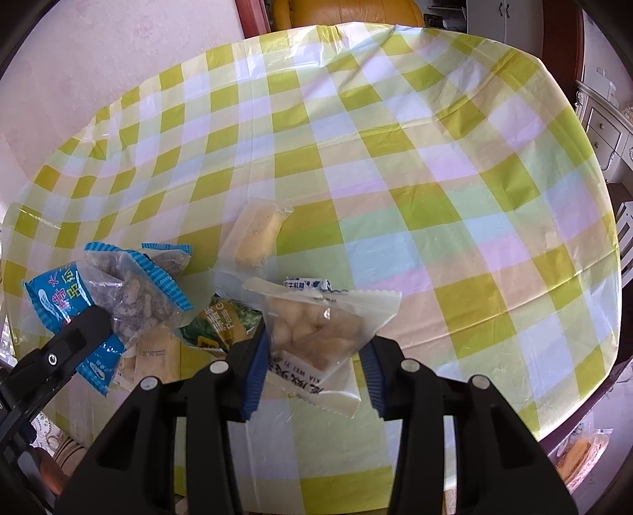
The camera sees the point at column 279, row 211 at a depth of 21 cm.
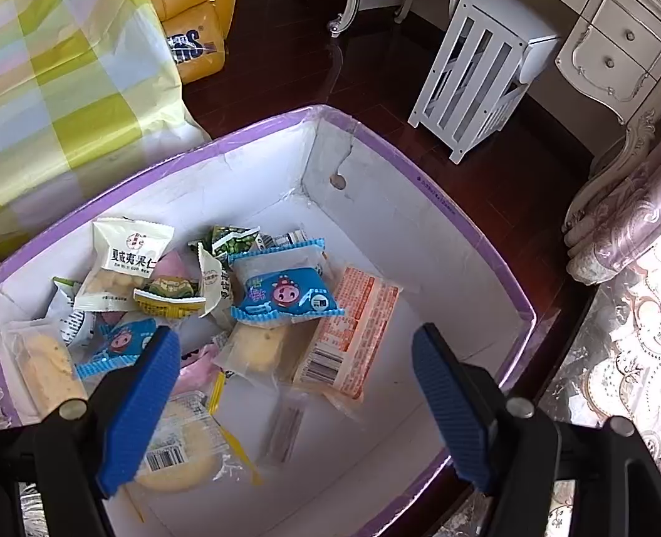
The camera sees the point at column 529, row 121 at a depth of 141 cm.
